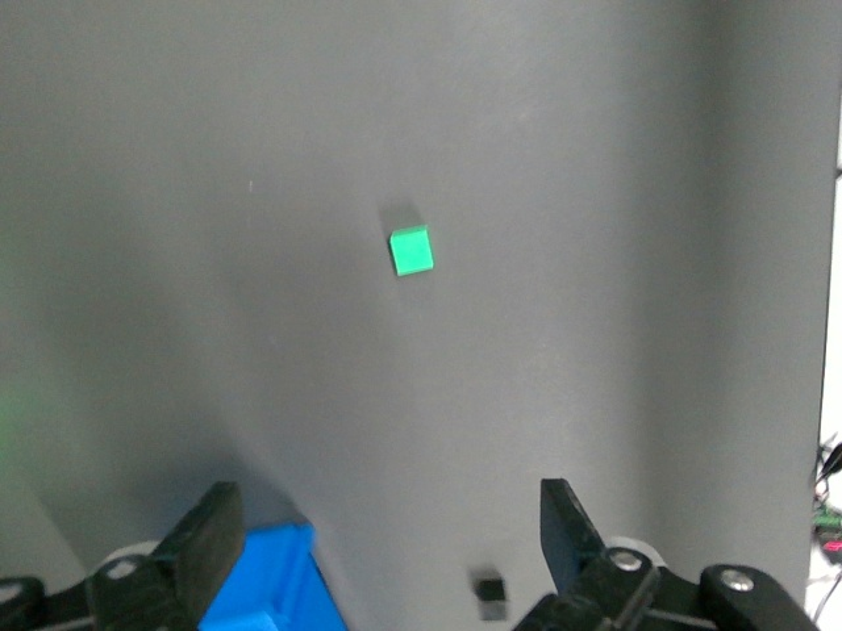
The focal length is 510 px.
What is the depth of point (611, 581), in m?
0.10
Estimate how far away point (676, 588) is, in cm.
10.3
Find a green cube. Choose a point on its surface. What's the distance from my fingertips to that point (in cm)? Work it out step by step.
Where the fingertips would meet: at (393, 513), depth ≈ 16.4 cm
Green cube: at (411, 242), depth ≈ 48.0 cm
Ahead = object depth - fingertip depth = 48.0 - 16.4 = 31.6 cm
Right of the fingertips ≈ -0.3 cm
Down from the fingertips ≈ -13.6 cm
Straight-line distance = sqrt(ahead^2 + right^2 + down^2) = sqrt(31.6^2 + (-0.3)^2 + (-13.6)^2) = 34.4 cm
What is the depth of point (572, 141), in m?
0.47
